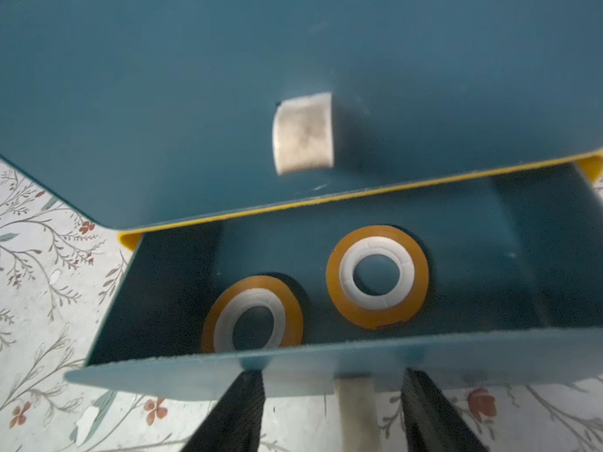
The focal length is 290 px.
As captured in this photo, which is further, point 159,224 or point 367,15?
point 159,224

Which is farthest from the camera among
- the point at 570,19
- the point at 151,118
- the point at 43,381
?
the point at 43,381

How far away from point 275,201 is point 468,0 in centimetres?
7.6

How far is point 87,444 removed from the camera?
0.545ft

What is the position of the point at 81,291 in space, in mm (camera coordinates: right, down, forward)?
(-156, 44, 226)

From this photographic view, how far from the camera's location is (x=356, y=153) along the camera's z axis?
89mm

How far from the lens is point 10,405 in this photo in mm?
192

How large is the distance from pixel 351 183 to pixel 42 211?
31.9 cm

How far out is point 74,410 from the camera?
0.585 ft

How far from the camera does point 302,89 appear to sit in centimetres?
7.3

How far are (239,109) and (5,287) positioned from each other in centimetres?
28.1

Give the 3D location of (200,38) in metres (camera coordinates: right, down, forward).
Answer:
(-0.022, -0.038, 0.066)

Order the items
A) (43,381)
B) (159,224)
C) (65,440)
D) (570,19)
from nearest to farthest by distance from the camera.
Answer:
(570,19)
(159,224)
(65,440)
(43,381)

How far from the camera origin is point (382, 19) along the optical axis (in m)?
0.060

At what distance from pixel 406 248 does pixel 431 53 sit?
10.9 cm

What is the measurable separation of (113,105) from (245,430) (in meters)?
0.091

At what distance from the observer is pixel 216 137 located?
0.087 meters

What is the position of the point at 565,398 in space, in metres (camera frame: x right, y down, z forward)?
(0.113, 0.069, 0.113)

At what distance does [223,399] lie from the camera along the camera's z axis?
0.083m

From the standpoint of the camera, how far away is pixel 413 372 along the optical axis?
0.298 ft

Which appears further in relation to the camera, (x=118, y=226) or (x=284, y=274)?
(x=284, y=274)

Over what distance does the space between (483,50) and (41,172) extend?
0.428 feet
